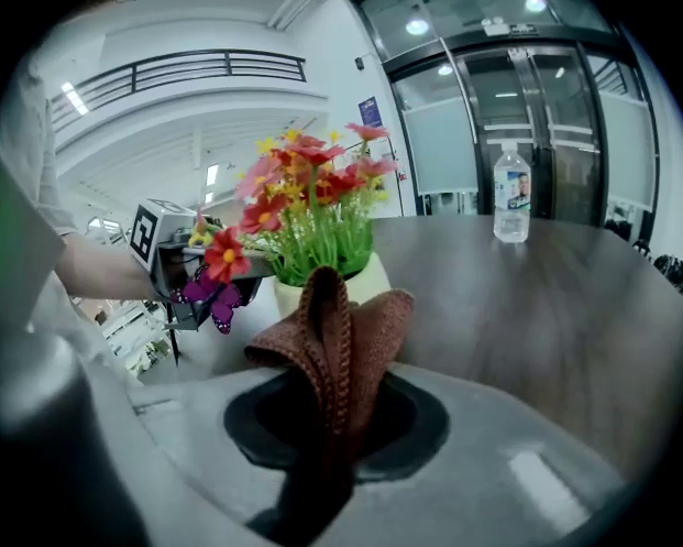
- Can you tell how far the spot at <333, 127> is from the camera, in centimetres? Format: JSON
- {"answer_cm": 223.2}
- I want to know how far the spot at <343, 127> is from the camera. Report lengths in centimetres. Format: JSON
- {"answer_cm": 213.2}
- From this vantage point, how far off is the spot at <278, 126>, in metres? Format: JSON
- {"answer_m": 2.592}
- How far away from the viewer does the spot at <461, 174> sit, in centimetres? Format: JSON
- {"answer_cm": 174.5}
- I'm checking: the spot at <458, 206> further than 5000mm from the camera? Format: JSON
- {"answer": false}
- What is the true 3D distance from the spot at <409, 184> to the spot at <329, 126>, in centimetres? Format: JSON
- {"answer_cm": 169.1}
